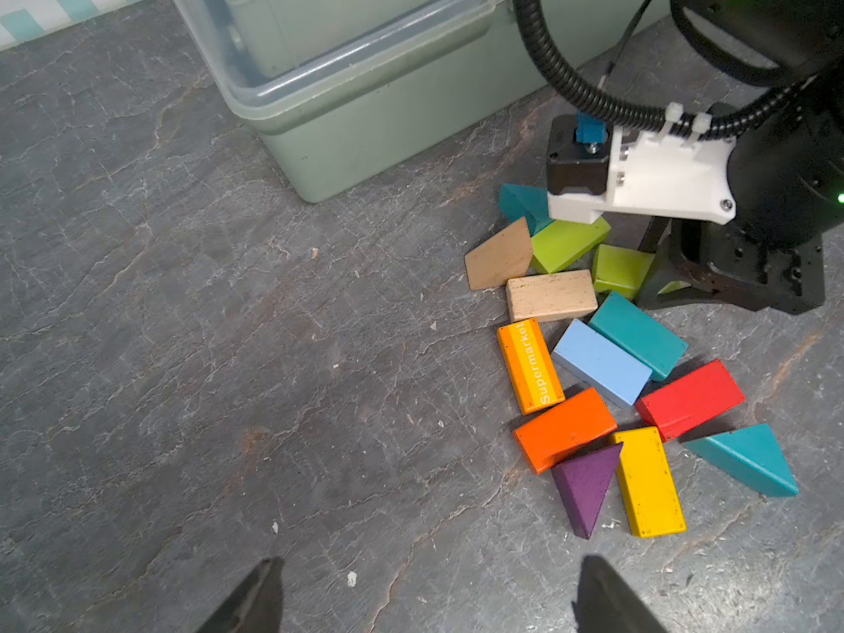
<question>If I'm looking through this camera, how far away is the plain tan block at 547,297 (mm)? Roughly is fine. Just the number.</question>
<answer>309</answer>
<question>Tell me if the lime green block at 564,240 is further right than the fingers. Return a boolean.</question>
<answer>True</answer>
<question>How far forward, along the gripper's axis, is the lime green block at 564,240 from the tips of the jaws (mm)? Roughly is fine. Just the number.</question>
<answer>258</answer>
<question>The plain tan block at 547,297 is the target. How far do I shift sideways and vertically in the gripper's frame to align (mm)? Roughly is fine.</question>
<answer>87 to the right, 22 down</answer>
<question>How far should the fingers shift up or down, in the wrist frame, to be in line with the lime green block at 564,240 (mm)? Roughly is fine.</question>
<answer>8 up</answer>
